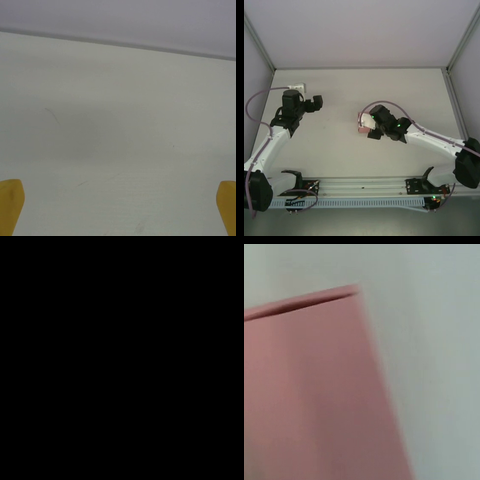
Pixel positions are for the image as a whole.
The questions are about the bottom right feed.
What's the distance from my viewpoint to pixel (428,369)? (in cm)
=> approx. 32.3 cm
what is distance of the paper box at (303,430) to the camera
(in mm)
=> approx. 190 mm
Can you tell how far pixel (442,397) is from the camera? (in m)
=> approx. 0.332 m
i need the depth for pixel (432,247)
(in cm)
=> approx. 34.0 cm
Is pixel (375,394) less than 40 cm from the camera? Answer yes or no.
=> yes
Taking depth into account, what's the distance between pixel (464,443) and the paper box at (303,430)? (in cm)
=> approx. 21.3 cm
